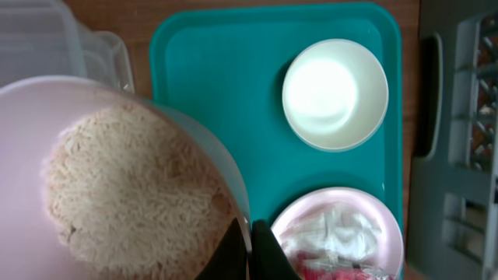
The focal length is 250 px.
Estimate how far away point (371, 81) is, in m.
0.29
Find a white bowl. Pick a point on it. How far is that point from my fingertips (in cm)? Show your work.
Where the fingertips would meet: at (247, 230), depth ≈ 9.5 cm
White bowl: at (336, 89), depth ≈ 31.6 cm
Forward = object depth - fingertip depth = 31.6 - 9.5 = 22.1 cm
Right of the fingertips ≈ 10.9 cm
Down from the fingertips ≈ -9.8 cm
Distance = √(forward² + right² + down²) = √(22.1² + 10.9² + (-9.8)²) = 26.5 cm
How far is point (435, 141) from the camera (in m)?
0.30
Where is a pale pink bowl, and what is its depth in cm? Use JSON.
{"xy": [387, 259], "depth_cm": 34.1}
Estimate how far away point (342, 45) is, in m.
0.27
